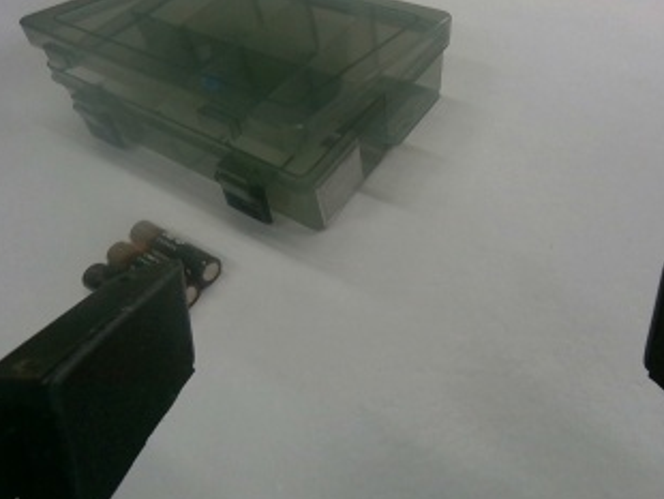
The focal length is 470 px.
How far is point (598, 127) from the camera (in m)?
0.258
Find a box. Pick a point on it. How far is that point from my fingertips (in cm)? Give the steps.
Where the fingertips would meet: at (408, 281), depth ≈ 11.2 cm
Box: at (187, 97), depth ≈ 20.1 cm
Forward = object depth - fingertip depth = 20.1 - 11.2 = 8.9 cm
Right of the fingertips ≈ -8.9 cm
Down from the fingertips ≈ -7.5 cm
Straight-line distance = sqrt(forward^2 + right^2 + down^2) = sqrt(8.9^2 + (-8.9)^2 + (-7.5)^2) = 14.7 cm
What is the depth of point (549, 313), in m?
0.197
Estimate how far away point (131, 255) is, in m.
0.216
